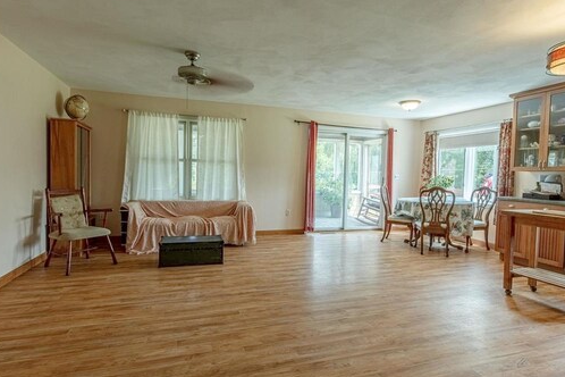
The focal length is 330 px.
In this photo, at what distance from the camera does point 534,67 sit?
3572 millimetres

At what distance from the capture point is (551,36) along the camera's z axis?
2778 mm

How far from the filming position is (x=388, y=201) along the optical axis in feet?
22.3

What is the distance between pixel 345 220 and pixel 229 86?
4073 millimetres

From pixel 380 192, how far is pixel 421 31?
4.24 metres

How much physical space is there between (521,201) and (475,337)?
2791 millimetres

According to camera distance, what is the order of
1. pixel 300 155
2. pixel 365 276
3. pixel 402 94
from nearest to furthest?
pixel 365 276 < pixel 402 94 < pixel 300 155

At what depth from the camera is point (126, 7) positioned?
2.55m

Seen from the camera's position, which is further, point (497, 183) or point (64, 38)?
point (497, 183)

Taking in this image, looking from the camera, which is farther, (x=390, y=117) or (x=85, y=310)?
(x=390, y=117)

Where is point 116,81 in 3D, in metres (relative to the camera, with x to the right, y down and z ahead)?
(-2.32, -1.50, 4.75)

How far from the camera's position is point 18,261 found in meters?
3.70

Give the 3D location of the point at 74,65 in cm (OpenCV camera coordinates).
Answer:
(-248, -147, 407)

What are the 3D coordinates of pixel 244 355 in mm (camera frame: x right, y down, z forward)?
(-240, 1070, 2147)

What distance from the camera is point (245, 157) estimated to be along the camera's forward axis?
616 cm

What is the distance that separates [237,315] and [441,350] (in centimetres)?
154

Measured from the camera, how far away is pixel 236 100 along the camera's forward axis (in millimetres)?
5823

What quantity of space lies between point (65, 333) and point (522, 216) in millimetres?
4044

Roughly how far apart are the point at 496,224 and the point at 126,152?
18.9 feet

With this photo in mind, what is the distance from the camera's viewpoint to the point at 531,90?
4.47m

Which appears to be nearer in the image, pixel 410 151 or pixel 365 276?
pixel 365 276

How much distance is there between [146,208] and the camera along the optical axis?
5.26 meters

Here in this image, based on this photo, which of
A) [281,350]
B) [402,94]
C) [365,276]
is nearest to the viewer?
[281,350]
